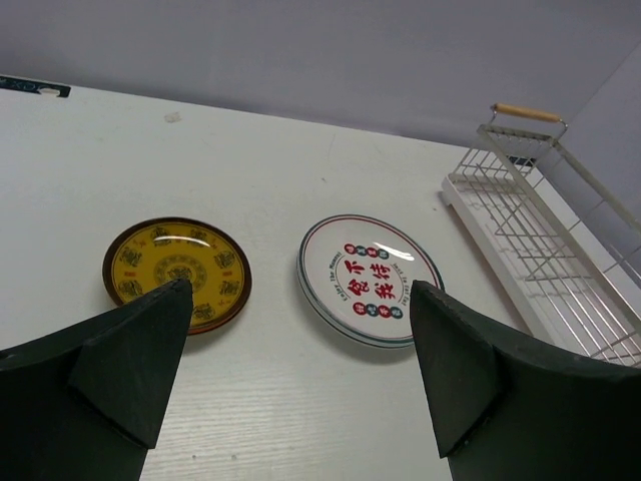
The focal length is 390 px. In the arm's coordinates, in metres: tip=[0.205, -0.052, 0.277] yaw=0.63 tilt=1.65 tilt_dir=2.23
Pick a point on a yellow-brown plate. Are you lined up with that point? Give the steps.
Yellow-brown plate: at (156, 251)
Spot straight below the gripper: (209, 471)
Gap right in the picture ≈ -0.100 m
Gap up in the picture ≈ 0.208 m
Picture right, in the arm's axes = (cos(yaw), sin(yaw)) = (cos(0.63), sin(0.63)) = (0.808, 0.589)
Picture up, in the arm's axes = (-sin(yaw), cos(yaw)) = (-0.589, 0.808)
Move = gap right × picture right + gap up × picture up = -0.100 × (0.808, 0.589) + 0.208 × (-0.589, 0.808) = (-0.203, 0.109) m
New position = tip + move = (0.205, -0.052) + (-0.203, 0.109) = (0.002, 0.057) m
Length of the move = √((-0.203)² + 0.109²) = 0.230 m
Lined up (within 0.02 m)? 0.230 ≥ 0.02, so no
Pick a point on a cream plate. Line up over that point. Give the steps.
Cream plate: at (359, 265)
Spot straight below the gripper: (209, 471)
Gap right in the picture ≈ 0.147 m
Gap up in the picture ≈ 0.253 m
Picture right, in the arm's axes = (cos(yaw), sin(yaw)) = (cos(0.63), sin(0.63)) = (0.808, 0.589)
Picture up, in the arm's axes = (-sin(yaw), cos(yaw)) = (-0.589, 0.808)
Move = gap right × picture right + gap up × picture up = 0.147 × (0.808, 0.589) + 0.253 × (-0.589, 0.808) = (-0.030, 0.291) m
New position = tip + move = (0.205, -0.052) + (-0.030, 0.291) = (0.175, 0.239) m
Length of the move = √((-0.030)² + 0.291²) = 0.293 m
Lined up before the move (within 0.02 m)? 0.293 ≥ 0.02, so no
